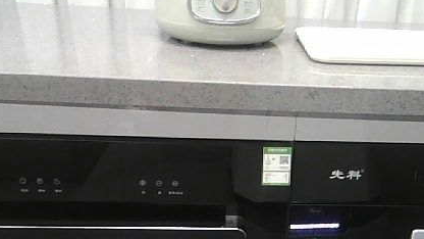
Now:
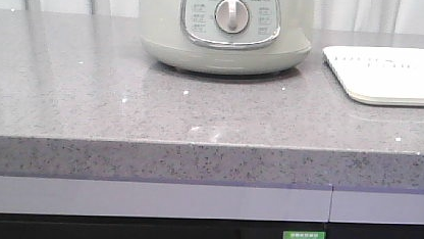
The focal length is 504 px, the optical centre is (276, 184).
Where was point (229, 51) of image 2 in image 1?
[223, 26]
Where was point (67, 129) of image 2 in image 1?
[115, 74]
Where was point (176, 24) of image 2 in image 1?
[184, 6]
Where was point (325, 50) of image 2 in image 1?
[296, 30]
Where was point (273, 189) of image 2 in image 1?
[255, 115]
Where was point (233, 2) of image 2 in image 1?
out of view
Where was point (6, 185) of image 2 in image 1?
[74, 112]
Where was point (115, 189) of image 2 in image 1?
[147, 115]
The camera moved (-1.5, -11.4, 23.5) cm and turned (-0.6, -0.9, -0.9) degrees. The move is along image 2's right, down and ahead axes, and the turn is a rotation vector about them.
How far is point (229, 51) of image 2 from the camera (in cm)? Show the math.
In image 1: (223, 26)
Lens distortion: small
Corrected for the turn = (223, 26) rotated by (0.6, 0.9, 0.9) degrees = (233, 20)
Parallax in y = 20 − 51 = -31 px
Pixels from centre = 20 − 184 = -164 px
Depth = (focal length × move down − pixels from centre × move ahead) ÷ parallax = (504 × (-11.4) − (-164) × 23.5) ÷ (-31) = (-5745.6 − (-3854)) ÷ (-31) = -1891.6 ÷ (-31) = 61.0 cm
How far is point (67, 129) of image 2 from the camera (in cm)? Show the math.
In image 1: (115, 74)
Lens distortion: small
Corrected for the turn = (115, 74) rotated by (0.6, 0.9, 0.9) degrees = (125, 67)
Parallax in y = 67 − 129 = -62 px
Pixels from centre = 67 − 184 = -117 px
Depth = (focal length × move down − pixels from centre × move ahead) ÷ parallax = (504 × (-11.4) − (-117) × 23.5) ÷ (-62) = (-5745.6 − (-2749.5)) ÷ (-62) = -2996.1 ÷ (-62) = 48.3 cm
